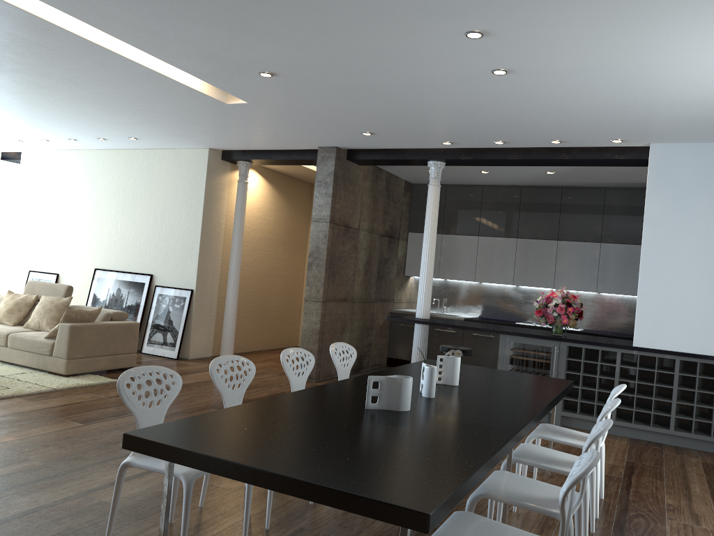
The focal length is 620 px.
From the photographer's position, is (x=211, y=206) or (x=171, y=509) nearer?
(x=171, y=509)

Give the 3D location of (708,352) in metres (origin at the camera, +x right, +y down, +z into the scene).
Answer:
(3.38, 0.81, 5.95)

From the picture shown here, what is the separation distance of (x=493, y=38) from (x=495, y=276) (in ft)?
19.4

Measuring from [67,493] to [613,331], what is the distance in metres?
7.81

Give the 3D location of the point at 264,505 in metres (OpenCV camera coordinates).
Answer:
(-0.54, 1.39, 3.62)

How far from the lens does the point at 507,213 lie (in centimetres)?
953

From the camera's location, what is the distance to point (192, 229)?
8788 mm

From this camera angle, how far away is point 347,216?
8.24 metres

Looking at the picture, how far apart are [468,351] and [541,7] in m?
4.12

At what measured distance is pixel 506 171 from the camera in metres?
8.44

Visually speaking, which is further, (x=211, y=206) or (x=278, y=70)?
(x=211, y=206)

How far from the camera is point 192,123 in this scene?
7293mm

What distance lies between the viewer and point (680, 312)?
607 centimetres

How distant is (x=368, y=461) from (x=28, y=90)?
6.02 metres

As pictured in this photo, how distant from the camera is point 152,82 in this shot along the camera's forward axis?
18.8 feet

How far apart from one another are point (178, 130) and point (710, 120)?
5.80 metres

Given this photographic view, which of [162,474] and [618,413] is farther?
[618,413]

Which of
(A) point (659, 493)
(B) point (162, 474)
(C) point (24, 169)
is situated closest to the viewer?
(B) point (162, 474)

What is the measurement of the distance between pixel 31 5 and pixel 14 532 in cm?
342

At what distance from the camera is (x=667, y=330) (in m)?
6.11

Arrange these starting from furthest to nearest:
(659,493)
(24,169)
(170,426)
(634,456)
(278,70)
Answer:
(24,169), (634,456), (278,70), (659,493), (170,426)

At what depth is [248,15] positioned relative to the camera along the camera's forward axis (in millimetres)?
3983

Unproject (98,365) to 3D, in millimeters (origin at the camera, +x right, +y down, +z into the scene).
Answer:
(-2921, 1100, 6991)
